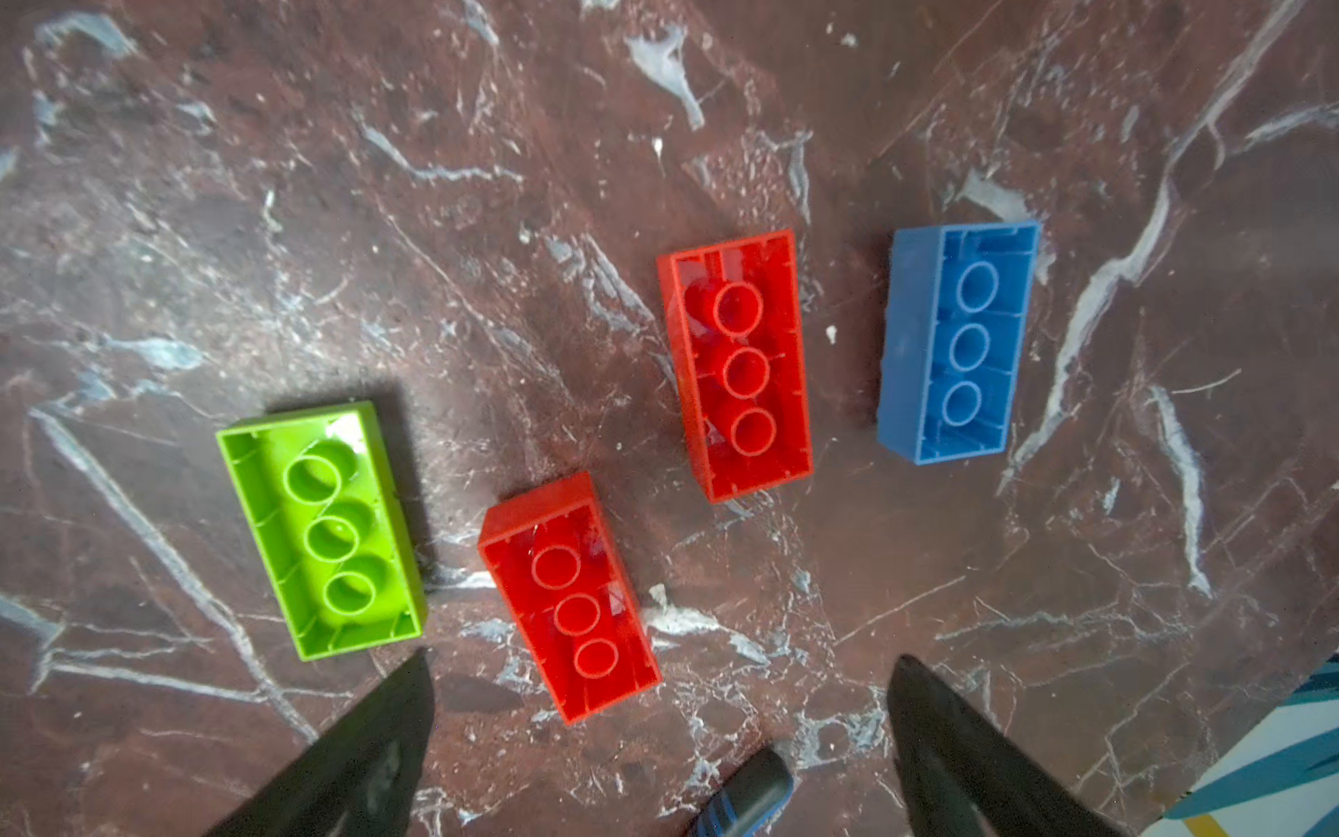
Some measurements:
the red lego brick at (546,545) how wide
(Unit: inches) 1.3 inches
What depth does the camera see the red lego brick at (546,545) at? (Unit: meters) 0.129 meters
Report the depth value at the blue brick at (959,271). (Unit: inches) 5.2 inches
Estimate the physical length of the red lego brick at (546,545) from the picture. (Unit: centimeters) 6.8 centimeters
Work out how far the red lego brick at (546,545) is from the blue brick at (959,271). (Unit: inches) 5.4 inches
